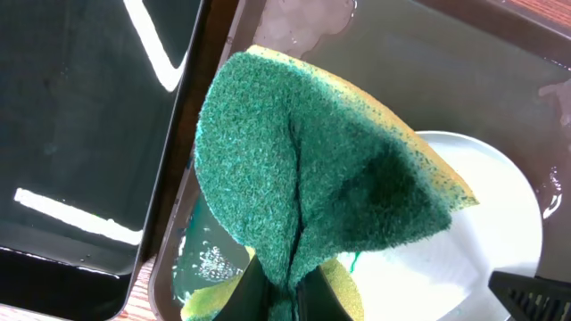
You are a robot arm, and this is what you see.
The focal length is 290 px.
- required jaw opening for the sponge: 6.4 centimeters
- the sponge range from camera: 7.8 centimeters
